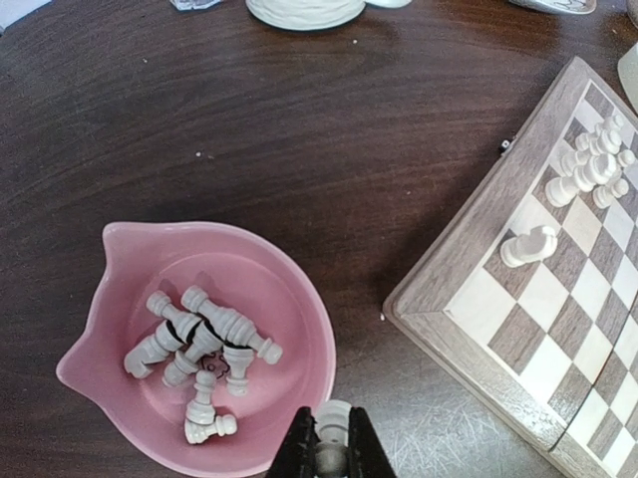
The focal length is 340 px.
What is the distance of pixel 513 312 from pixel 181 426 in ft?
0.638

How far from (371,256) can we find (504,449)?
0.522 ft

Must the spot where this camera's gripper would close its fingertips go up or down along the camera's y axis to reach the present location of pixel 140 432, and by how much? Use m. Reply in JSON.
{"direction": "down", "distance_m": 0.040}

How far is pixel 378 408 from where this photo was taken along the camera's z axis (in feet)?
0.582

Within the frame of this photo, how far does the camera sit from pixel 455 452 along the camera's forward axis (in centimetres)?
17.3

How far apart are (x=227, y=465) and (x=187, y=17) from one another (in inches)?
12.82

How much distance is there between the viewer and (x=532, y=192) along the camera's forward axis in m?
0.180

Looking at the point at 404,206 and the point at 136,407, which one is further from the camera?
the point at 404,206

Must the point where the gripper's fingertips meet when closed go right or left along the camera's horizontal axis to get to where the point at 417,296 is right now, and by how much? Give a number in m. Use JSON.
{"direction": "right", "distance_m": 0.044}

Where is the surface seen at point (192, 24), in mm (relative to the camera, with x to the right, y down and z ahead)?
(-114, -188, 222)

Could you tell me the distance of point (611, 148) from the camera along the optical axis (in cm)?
14.2

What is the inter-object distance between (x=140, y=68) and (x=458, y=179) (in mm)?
255

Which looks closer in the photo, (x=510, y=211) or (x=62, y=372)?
(x=62, y=372)

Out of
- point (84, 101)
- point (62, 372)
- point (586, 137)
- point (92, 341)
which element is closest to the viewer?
point (62, 372)

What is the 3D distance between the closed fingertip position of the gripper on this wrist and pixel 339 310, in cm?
9.6

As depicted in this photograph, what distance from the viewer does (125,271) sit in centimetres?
15.0

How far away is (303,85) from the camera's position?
8.38 inches

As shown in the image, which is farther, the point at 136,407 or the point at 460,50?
the point at 460,50

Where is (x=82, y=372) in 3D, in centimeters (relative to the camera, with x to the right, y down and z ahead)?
(-11.8, 5.9, 12.3)

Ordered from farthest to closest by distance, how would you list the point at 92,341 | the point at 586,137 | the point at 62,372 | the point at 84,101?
the point at 84,101
the point at 586,137
the point at 92,341
the point at 62,372

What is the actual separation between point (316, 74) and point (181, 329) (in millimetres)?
186

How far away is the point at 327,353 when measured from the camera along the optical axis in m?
0.143

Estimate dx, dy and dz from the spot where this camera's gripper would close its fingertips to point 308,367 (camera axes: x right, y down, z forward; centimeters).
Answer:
(-1.1, 0.7, 6.9)

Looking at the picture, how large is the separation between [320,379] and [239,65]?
215 mm

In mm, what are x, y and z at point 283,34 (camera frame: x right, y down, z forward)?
(-35, -166, 222)

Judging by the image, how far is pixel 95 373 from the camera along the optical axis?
0.430 ft

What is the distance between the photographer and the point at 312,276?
19.0cm
